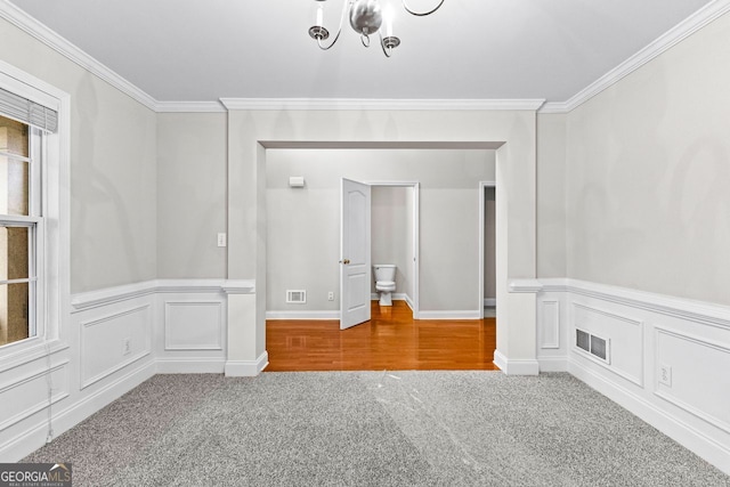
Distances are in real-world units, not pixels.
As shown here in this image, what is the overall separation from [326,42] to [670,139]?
7.45ft

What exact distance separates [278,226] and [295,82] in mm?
2772

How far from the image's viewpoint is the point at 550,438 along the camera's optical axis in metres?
2.20

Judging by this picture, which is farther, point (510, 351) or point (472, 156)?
point (472, 156)

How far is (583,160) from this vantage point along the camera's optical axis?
3.10 metres

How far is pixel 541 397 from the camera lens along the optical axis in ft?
9.09

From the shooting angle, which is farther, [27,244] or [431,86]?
[431,86]

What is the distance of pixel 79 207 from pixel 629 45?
12.7 feet

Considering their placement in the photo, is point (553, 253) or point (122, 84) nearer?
point (122, 84)

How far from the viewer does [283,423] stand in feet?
7.81

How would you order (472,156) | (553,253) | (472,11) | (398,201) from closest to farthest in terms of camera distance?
(472,11) → (553,253) → (472,156) → (398,201)

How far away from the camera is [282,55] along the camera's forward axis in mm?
2461

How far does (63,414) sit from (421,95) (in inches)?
139

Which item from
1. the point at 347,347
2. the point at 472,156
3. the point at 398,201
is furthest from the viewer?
the point at 398,201

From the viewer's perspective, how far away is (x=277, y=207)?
5.32 metres

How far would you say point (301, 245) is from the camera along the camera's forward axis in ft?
17.5

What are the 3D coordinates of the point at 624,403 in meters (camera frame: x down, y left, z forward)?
(1.17, -1.90, 2.61)

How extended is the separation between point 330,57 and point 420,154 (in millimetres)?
3055

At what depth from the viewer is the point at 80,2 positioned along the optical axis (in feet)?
6.32

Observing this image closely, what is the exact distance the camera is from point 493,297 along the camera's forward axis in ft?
21.2

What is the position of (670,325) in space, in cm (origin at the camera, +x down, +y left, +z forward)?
(52, -193, 226)

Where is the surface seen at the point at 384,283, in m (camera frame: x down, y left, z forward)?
(0.71, -0.35, 6.30)

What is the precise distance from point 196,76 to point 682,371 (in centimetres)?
391
